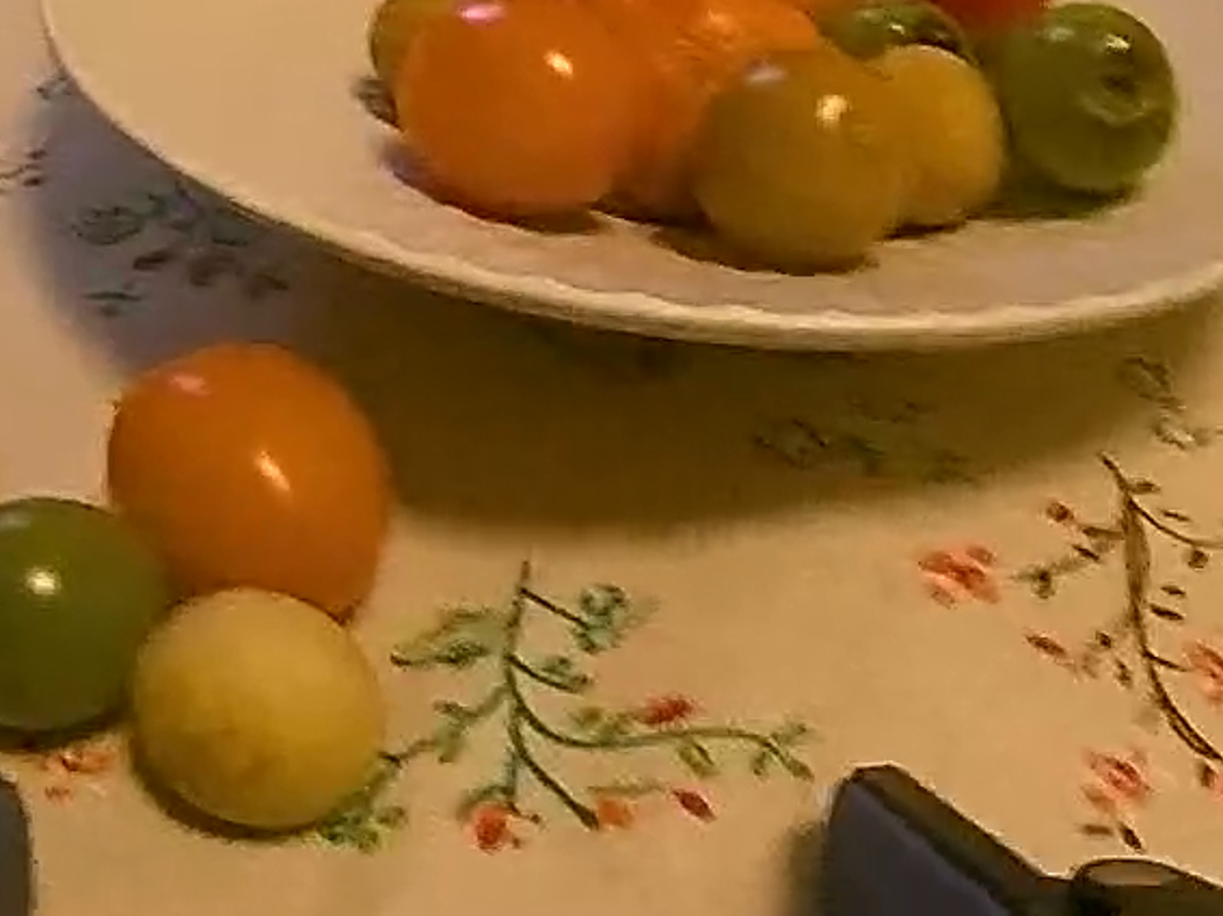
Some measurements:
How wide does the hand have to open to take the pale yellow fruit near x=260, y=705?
I'd estimate 0.027 meters.
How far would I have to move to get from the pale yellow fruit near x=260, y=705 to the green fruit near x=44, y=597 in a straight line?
Best guess: 0.027 meters.
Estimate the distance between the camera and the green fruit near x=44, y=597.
The green fruit near x=44, y=597 sits about 0.169 meters away.
